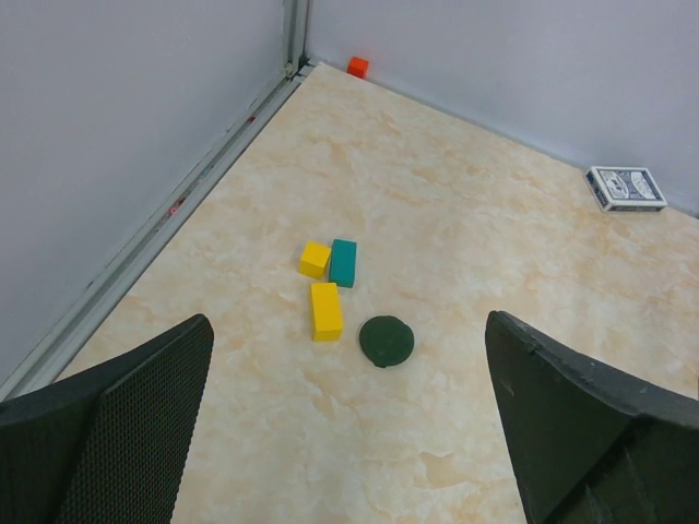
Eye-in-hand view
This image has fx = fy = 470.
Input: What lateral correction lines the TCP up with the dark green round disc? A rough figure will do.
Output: Right: 4 centimeters.
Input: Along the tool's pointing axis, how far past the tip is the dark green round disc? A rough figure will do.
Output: 16 centimeters.
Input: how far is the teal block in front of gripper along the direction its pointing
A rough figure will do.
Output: 22 centimeters.
